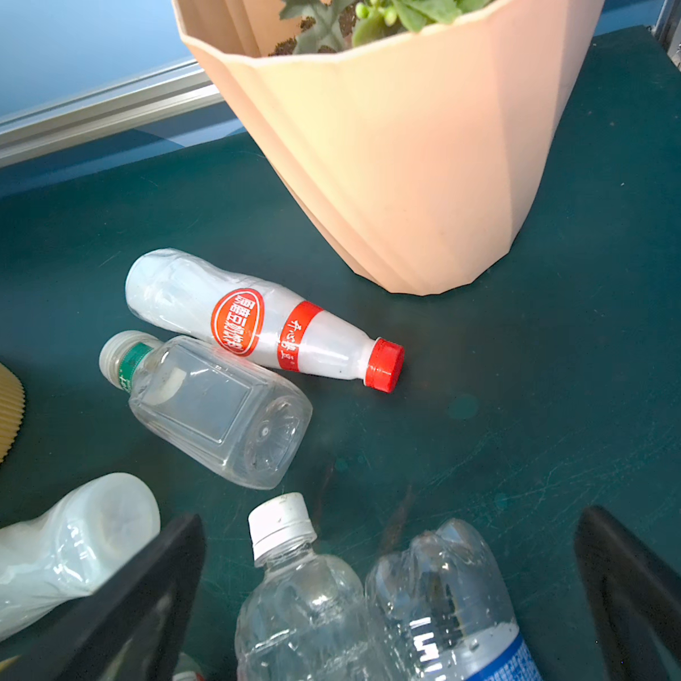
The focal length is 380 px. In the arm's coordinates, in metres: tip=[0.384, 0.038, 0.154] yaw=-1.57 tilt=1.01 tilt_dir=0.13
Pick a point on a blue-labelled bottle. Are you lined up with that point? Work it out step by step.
Blue-labelled bottle: pixel (444, 613)
Going straight down, the gripper lands at: (417, 540)
Gap right in the picture ≈ 0.009 m
Gap up in the picture ≈ -0.025 m
Picture right, in the arm's axes = (cos(yaw), sin(yaw)) = (cos(-1.57), sin(-1.57)) = (0.001, -1.000)
Picture up, in the arm's axes = (-sin(yaw), cos(yaw)) = (1.000, 0.001)
Move = gap right * picture right + gap up * picture up = 0.009 * (0.001, -1.000) + (-0.025) * (1.000, 0.001) = (-0.025, -0.009) m
Goal = tip + move = (0.384, 0.038) + (-0.025, -0.009) = (0.359, 0.029) m
Length of the move = sqrt((-0.025)^2 + (-0.009)^2) = 0.027 m
Lined up (within 0.02 m)? 0.027 >= 0.02, so no
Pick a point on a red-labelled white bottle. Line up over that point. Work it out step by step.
Red-labelled white bottle: pixel (244, 318)
Going straight down, the gripper lands at: (417, 540)
Gap right in the picture ≈ -0.105 m
Gap up in the picture ≈ 0.120 m
Picture right, in the arm's axes = (cos(yaw), sin(yaw)) = (cos(-1.57), sin(-1.57)) = (0.001, -1.000)
Picture up, in the arm's axes = (-sin(yaw), cos(yaw)) = (1.000, 0.001)
Move = gap right * picture right + gap up * picture up = -0.105 * (0.001, -1.000) + 0.120 * (1.000, 0.001) = (0.120, 0.105) m
Goal = tip + move = (0.384, 0.038) + (0.120, 0.105) = (0.504, 0.143) m
Length of the move = sqrt(0.120^2 + 0.105^2) = 0.159 m
Already lined up (within 0.02 m)? 0.159 >= 0.02, so no
